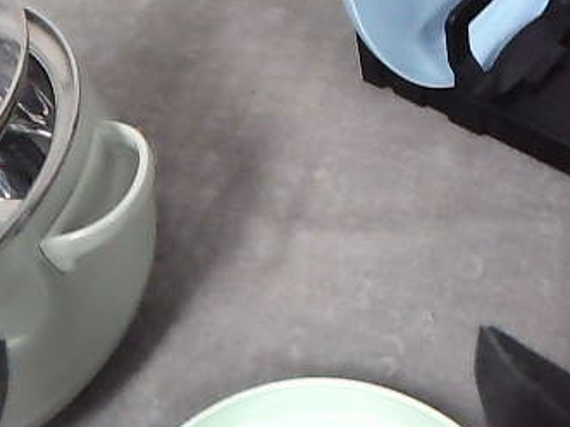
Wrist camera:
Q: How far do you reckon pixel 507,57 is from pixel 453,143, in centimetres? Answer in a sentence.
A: A straight line from pixel 507,57 to pixel 453,143 would be 6.3 cm long.
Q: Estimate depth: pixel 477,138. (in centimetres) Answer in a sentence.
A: The z-distance from the camera to pixel 477,138 is 47.7 cm.
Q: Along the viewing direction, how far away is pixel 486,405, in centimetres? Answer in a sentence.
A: Pixel 486,405 lies at roughly 12.6 cm from the camera.
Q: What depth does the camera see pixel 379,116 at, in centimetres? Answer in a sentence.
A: The distance between the lens and pixel 379,116 is 50.1 cm.
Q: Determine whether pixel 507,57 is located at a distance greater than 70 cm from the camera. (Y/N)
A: N
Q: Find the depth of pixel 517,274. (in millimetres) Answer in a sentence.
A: Seen from the camera, pixel 517,274 lies at a depth of 419 mm.
